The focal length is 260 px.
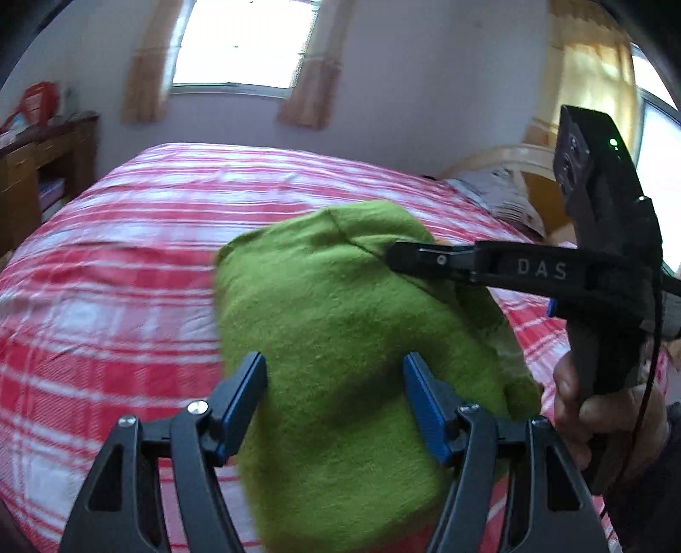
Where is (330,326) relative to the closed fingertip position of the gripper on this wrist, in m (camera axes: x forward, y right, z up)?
(0.000, 0.000, 0.016)

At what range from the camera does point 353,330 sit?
128 millimetres

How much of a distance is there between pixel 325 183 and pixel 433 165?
1.907 m

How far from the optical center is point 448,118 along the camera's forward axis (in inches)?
71.14

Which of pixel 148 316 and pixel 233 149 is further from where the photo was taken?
pixel 233 149

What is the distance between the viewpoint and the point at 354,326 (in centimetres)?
12.9

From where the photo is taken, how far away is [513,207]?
1.007 metres

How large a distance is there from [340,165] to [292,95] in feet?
3.349

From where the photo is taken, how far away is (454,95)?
1.656 metres

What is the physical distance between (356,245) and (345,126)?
6.698 ft

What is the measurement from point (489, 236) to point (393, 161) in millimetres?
1610

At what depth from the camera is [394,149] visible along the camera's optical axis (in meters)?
1.979

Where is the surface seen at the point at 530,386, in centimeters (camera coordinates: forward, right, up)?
(11.2, 11.6, -5.7)

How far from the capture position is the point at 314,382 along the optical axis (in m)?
0.114

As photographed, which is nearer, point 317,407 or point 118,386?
point 317,407

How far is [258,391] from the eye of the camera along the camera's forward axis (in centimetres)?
10.4

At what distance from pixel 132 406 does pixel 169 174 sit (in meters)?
0.626

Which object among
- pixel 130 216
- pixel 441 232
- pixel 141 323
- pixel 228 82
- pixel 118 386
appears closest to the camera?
pixel 118 386

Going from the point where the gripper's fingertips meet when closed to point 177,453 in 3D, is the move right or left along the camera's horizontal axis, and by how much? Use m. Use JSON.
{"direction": "left", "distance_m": 0.042}

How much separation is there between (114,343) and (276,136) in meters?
1.980

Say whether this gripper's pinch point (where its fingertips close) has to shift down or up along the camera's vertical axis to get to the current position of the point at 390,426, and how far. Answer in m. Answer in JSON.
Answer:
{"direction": "down", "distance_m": 0.028}

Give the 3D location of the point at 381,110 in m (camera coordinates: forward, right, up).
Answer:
(1.733, 0.405, 1.459)

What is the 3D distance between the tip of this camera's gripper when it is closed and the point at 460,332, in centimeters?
7.3

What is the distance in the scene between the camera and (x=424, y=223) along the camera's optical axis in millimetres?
627

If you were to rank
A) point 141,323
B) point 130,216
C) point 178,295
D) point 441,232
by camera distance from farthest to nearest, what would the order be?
1. point 441,232
2. point 130,216
3. point 178,295
4. point 141,323

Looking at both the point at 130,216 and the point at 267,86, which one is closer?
the point at 130,216

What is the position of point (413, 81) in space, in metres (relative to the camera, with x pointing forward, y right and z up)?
(1.599, 0.690, 1.758)
